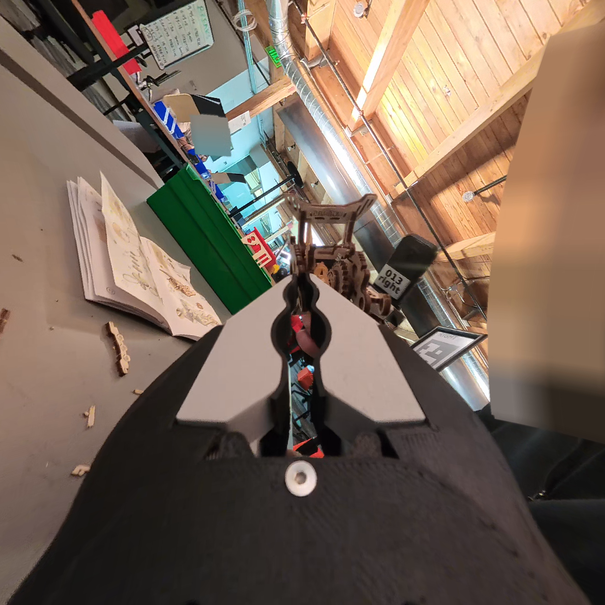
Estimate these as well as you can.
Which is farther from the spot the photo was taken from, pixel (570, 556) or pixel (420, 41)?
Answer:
That's pixel (420, 41).
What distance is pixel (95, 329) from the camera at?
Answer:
Approximately 16.9 cm.
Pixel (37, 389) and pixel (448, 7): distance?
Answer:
About 377.1 cm.
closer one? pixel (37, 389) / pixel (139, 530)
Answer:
That's pixel (139, 530).
